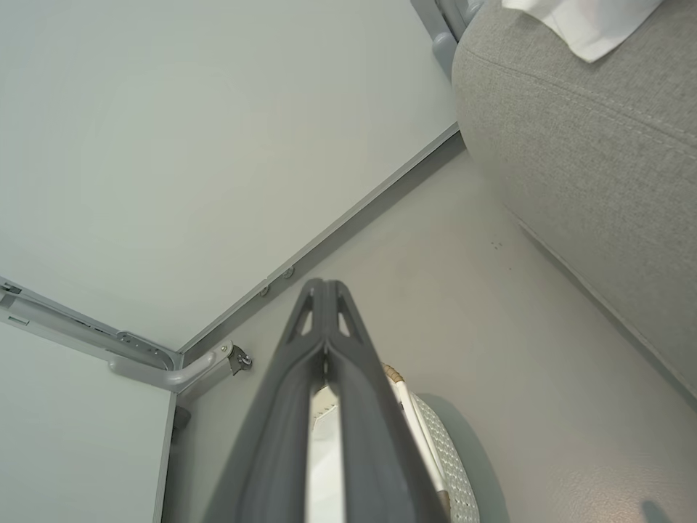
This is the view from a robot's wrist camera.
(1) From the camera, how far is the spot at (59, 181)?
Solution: 611 millimetres.
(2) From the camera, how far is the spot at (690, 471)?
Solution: 352 millimetres.
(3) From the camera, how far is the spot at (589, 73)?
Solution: 244 millimetres.
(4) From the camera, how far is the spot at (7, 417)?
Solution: 549 millimetres.
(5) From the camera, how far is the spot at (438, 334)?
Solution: 595 millimetres.
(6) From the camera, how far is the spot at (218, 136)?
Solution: 639 millimetres.
